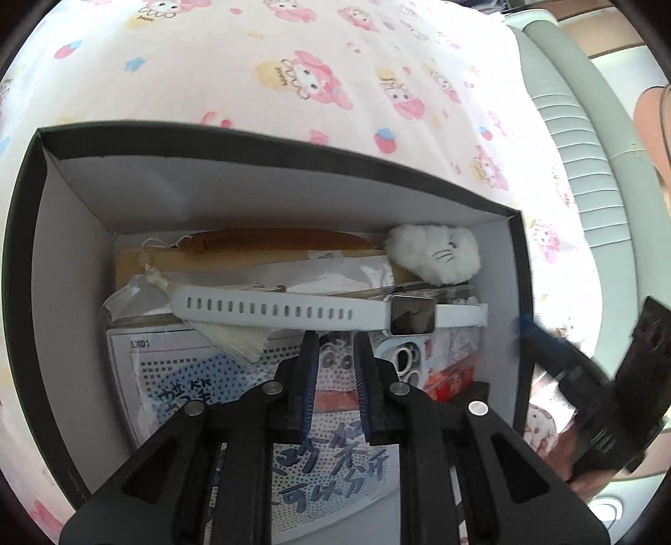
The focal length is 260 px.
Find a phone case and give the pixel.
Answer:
(403, 361)

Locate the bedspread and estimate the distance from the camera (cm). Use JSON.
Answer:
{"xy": [294, 63], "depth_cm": 19.9}

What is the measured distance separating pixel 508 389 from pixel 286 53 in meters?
0.419

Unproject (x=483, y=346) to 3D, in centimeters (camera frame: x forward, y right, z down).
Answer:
(23.1, 15.7, 7.5)

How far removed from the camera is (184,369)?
105 mm

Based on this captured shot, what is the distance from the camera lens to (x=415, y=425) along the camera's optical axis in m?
0.060

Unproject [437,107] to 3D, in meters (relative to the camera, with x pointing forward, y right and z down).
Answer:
(0.337, 0.171, -0.276)

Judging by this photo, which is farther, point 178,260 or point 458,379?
point 458,379

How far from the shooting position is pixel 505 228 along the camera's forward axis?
20.8cm

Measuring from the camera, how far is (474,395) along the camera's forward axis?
21.0 cm

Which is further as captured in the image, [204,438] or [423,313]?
[423,313]

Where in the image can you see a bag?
[334,275]

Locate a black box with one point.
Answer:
[25,260]

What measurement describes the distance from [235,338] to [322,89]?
242 millimetres

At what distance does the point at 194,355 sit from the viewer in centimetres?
10.8

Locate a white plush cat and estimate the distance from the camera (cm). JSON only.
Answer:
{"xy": [436, 256], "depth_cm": 18.8}

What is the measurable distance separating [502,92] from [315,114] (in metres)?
0.666

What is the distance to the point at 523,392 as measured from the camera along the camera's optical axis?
0.608 feet

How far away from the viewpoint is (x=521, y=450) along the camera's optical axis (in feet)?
0.141

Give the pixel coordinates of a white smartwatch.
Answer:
(319, 312)

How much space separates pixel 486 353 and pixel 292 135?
27.9 cm

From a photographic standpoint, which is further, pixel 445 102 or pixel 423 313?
pixel 445 102

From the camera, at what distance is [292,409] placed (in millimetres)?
70
